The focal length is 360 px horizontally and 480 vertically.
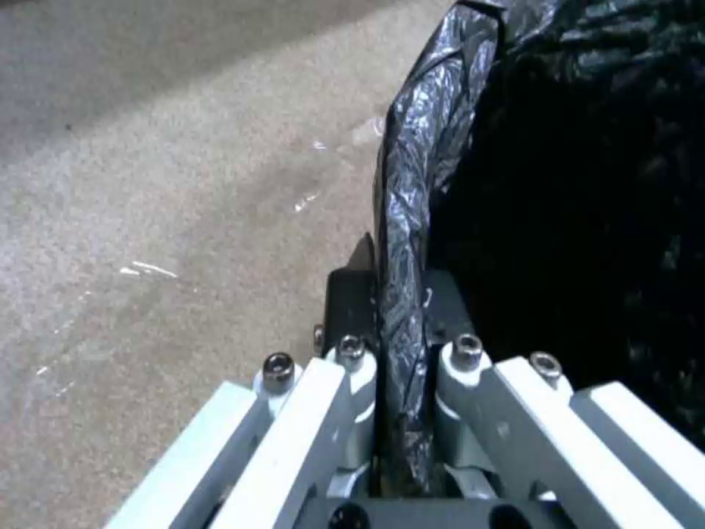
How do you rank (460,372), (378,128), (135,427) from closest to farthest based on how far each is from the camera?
(460,372)
(135,427)
(378,128)

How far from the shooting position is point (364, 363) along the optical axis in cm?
9.3

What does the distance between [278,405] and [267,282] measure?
29.5 centimetres

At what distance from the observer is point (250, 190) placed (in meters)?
0.41

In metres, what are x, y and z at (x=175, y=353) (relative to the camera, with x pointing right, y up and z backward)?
(-0.157, -0.060, -0.319)

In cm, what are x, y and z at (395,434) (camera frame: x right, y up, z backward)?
(1.1, -3.2, -9.0)

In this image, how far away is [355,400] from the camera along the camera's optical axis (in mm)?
89

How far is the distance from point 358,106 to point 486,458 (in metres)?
0.47

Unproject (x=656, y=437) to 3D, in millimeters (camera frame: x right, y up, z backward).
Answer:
(58, -25, -67)

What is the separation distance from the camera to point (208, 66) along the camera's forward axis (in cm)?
45.0

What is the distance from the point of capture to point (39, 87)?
0.36 metres

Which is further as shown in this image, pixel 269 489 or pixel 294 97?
pixel 294 97

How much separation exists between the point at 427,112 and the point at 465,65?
27mm

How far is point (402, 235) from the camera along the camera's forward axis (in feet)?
0.34

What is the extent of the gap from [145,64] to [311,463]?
0.47 metres

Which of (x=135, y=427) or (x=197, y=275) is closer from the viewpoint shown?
(x=135, y=427)

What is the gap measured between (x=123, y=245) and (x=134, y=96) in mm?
143

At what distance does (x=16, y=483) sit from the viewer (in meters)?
0.25

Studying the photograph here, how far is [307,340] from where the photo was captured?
0.36 metres

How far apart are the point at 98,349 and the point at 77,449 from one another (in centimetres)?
6.0

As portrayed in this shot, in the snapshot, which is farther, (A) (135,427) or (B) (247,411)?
(A) (135,427)

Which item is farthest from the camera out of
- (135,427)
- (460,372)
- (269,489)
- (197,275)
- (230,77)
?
(230,77)

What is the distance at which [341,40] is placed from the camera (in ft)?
1.84
